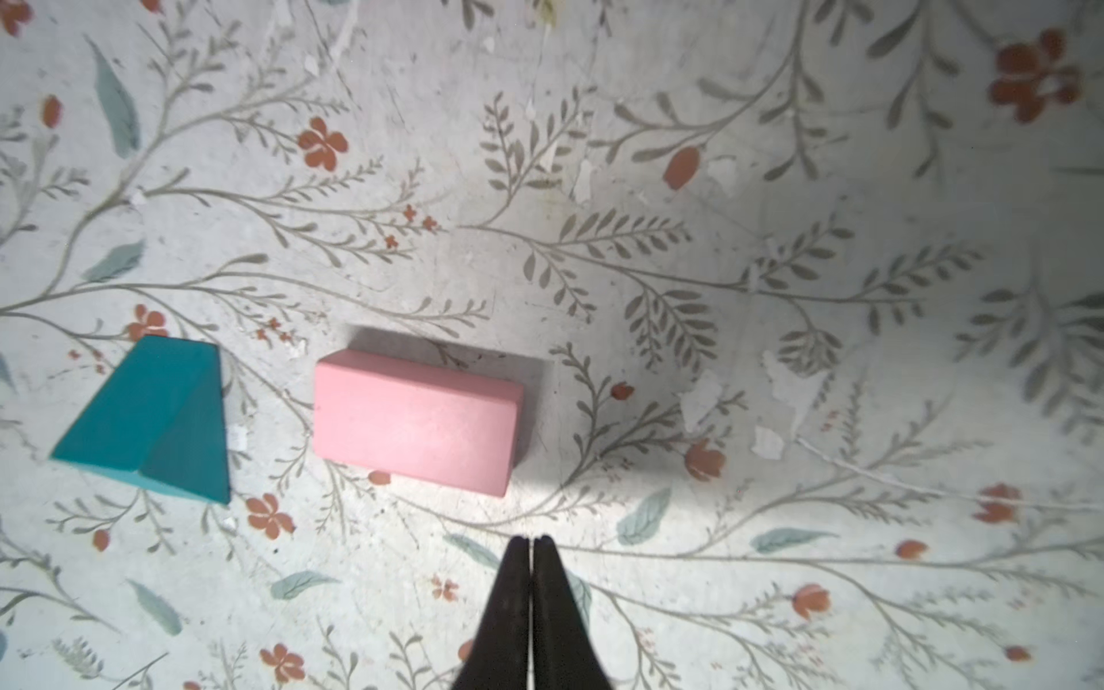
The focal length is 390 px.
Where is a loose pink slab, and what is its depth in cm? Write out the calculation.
Pixel: (418, 421)
Endpoints: (314, 401), (517, 441)
Apparent size = sqrt((517 - 314)^2 + (441 - 401)^2) = 207 px
Actual size: about 6.0 cm
Depth = focal length * actual size / apparent size = 390 * 6.0 / 207 = 11.3 cm
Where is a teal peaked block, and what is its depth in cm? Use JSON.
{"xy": [150, 418], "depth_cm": 11.8}
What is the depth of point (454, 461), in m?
0.11
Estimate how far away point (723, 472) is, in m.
0.12
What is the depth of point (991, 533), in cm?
11.2
